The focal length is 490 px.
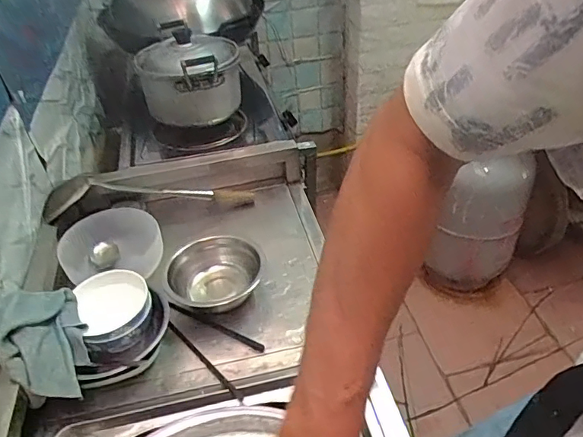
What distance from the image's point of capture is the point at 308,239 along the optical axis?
0.859 m

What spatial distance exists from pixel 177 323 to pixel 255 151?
36.7 cm

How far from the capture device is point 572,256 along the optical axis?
1717mm

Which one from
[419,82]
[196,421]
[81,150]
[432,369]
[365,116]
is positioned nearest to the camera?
[419,82]

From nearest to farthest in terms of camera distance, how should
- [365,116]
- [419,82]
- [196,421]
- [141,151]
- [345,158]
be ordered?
1. [419,82]
2. [196,421]
3. [141,151]
4. [365,116]
5. [345,158]

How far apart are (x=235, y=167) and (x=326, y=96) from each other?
1152mm

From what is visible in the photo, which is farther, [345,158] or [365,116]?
[345,158]

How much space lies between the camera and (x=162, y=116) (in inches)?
41.82

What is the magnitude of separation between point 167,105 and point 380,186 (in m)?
0.782

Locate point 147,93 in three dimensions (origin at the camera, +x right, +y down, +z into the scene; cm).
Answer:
(-29.4, -25.5, 100.7)

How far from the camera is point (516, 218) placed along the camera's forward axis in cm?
152.6

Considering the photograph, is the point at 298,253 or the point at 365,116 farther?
the point at 365,116

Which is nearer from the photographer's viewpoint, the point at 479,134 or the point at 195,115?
the point at 479,134

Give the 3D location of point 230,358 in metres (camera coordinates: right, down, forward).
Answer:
(-0.083, 0.191, 0.673)

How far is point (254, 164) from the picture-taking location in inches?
37.26

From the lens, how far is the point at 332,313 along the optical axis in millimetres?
353

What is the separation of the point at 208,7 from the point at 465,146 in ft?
3.426

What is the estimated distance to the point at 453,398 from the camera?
143.9cm

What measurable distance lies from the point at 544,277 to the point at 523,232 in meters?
0.259

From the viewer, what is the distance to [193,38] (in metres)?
1.051

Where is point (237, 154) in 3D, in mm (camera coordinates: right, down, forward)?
(-101, -121, 929)

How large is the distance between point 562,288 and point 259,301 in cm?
139.5

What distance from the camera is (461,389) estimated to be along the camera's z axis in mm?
1457
